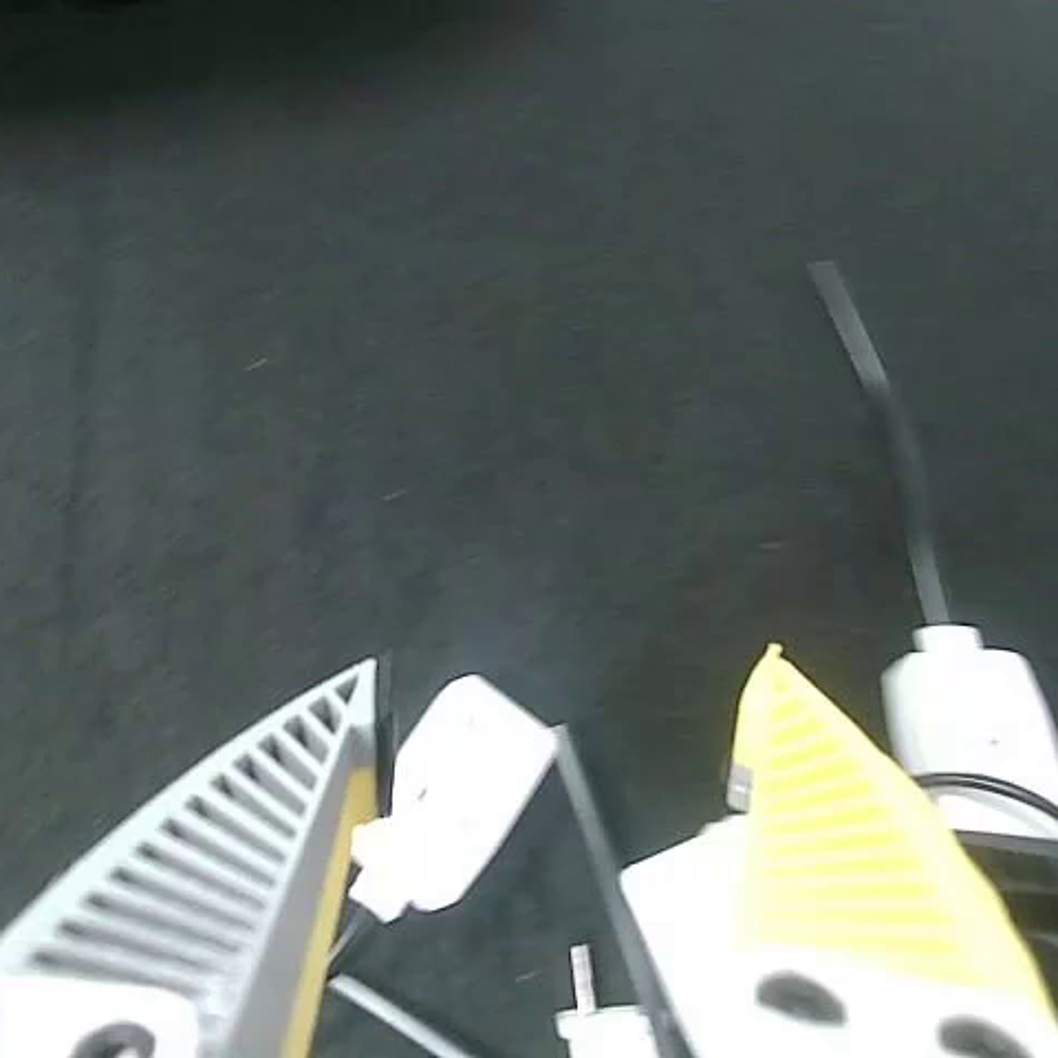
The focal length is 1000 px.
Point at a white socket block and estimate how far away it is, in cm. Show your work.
Position in the image: (457, 783)
Edge pixels: (373, 913), (514, 702)
Size in the image = √((514 − 373)² + (913 − 702)²) = 254 px
Actual size ≈ 6.1 cm
Depth = focal length × actual size ÷ size in the image = 1000 × 6.1 ÷ 254 = 24.0 cm
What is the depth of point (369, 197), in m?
0.336
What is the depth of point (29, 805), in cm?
25.4
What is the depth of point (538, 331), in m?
0.315
